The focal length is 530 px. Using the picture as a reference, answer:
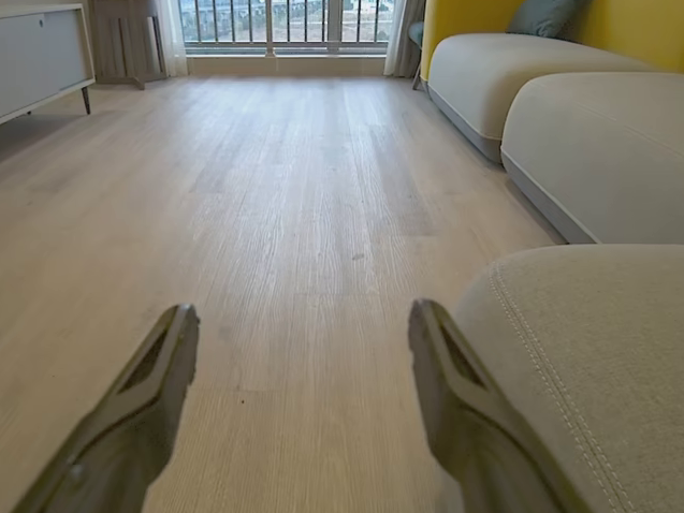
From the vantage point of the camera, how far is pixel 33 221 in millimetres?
1419

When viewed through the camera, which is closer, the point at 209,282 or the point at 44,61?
the point at 209,282

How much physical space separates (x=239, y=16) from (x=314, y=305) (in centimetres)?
323.8

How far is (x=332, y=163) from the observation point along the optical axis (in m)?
1.892

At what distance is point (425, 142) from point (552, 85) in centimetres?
71.8

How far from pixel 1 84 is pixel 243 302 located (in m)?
1.369

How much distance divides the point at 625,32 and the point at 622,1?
0.138m

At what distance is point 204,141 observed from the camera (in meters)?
2.148

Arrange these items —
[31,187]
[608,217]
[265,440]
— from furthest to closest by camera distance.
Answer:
[31,187], [608,217], [265,440]

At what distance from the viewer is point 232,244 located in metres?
1.315

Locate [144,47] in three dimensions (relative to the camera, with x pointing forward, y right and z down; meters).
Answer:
(3.191, -1.241, -1.313)

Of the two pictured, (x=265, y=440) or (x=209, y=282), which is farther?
(x=209, y=282)

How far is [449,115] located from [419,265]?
125.8 cm

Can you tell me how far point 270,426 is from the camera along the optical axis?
790 millimetres

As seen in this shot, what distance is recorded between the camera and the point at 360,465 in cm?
73.5

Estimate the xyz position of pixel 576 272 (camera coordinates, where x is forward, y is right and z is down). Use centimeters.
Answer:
(48.5, 20.5, 1.3)

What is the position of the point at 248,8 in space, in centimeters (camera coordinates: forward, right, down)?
(365.5, -66.2, -176.8)

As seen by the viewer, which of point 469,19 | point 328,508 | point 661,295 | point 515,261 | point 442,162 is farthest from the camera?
point 469,19

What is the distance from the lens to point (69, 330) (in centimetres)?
98.6

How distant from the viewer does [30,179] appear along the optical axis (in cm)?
172.4

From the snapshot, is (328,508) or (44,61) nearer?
(328,508)

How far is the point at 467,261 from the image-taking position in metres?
1.255

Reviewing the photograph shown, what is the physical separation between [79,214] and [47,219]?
0.286 ft
